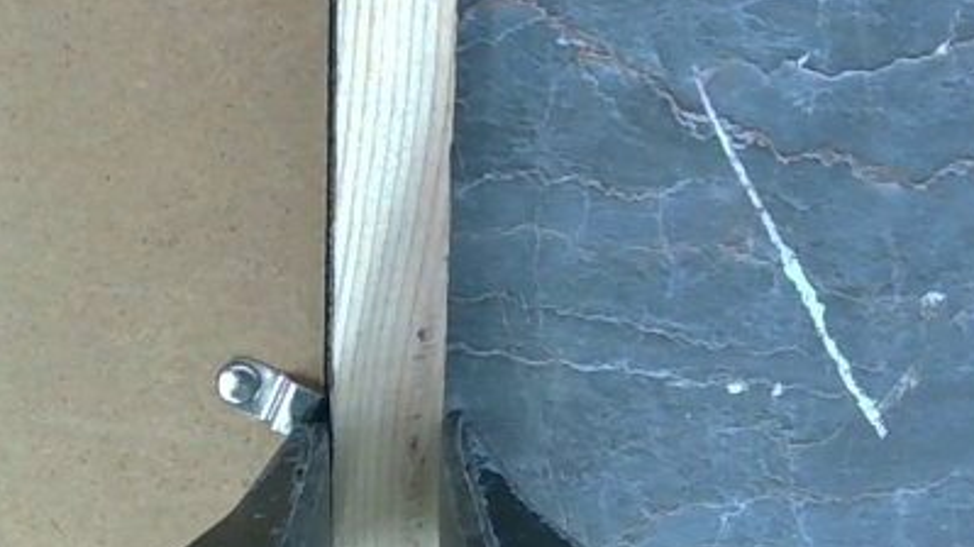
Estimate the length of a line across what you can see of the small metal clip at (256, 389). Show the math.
Real span: about 1.5 cm
Opposite edges: (220, 370), (308, 417)
Apparent span = sqrt((308 - 220)^2 + (417 - 370)^2) = 100 px
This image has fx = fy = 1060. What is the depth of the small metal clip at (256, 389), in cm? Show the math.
Distance = focal length * real span / apparent span = 1060 * 1.5 / 100 = 15.9 cm
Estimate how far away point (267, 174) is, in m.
0.152
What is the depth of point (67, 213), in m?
0.147
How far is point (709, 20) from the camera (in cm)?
15.5
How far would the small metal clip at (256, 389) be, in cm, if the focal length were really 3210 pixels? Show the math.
Distance = focal length * real span / apparent span = 3210 * 1.5 / 100 = 48.1 cm
